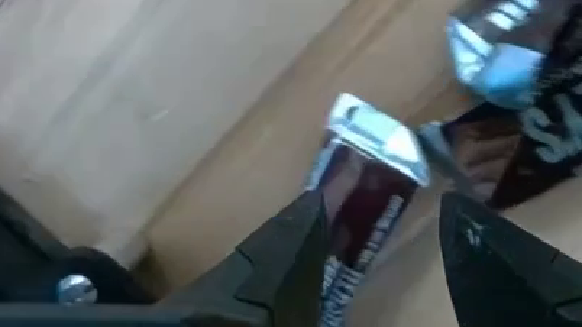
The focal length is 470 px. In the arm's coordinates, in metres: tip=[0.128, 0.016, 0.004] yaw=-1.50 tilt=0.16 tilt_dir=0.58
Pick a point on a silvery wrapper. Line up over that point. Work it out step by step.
Silvery wrapper: pixel (368, 174)
Spot straight below the gripper: (387, 211)
Offset right in the image ≈ -0.004 m
Offset up in the image ≈ 0.009 m
Image right, in the arm's axes = (cos(yaw), sin(yaw)) = (cos(-1.50), sin(-1.50)) = (0.071, -0.997)
Image up, in the arm's axes = (-sin(yaw), cos(yaw)) = (0.997, 0.071)
Move = offset right × image right + offset up × image up = -0.004 × (0.071, -0.997) + 0.009 × (0.997, 0.071) = (0.009, 0.005) m
Target = tip + move = (0.128, 0.016) + (0.009, 0.005) = (0.137, 0.021) m
Length of the move = √(0.009² + 0.005²) = 0.010 m
Already lined up (within 0.02 m)? 0.010 < 0.02, so yes
